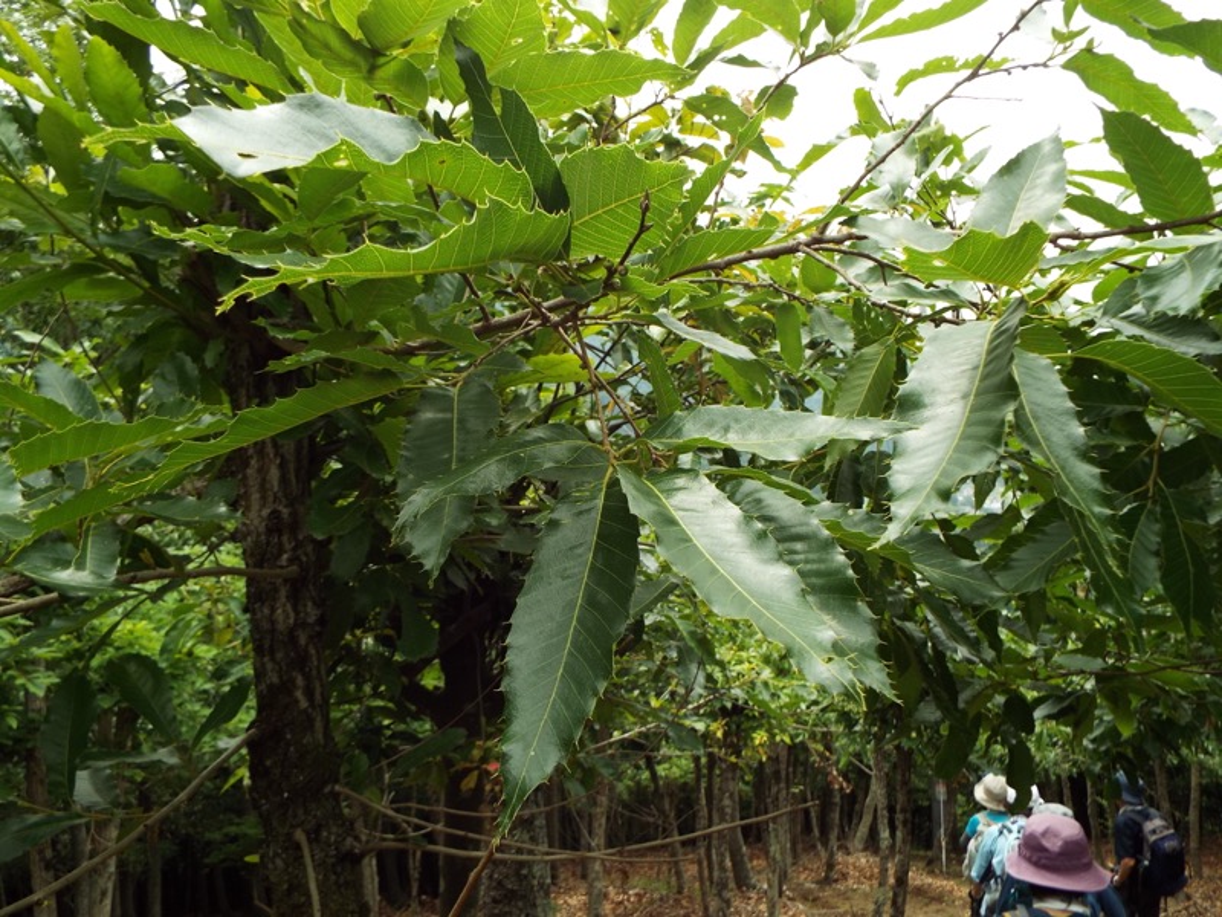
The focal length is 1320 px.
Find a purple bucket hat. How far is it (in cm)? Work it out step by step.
Location: (1056, 856)
Edge pixels: (1019, 841), (1109, 881)
Size in the image = √((1109 - 1019)² + (881 - 841)²) = 98 px
Actual size ≈ 33.9 cm
Distance from the camera = focal length × actual size / size in the image = 1320 × 33.9 / 98 = 456.6 cm
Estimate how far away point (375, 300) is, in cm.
225.2
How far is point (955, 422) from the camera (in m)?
2.027
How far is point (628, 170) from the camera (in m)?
2.046
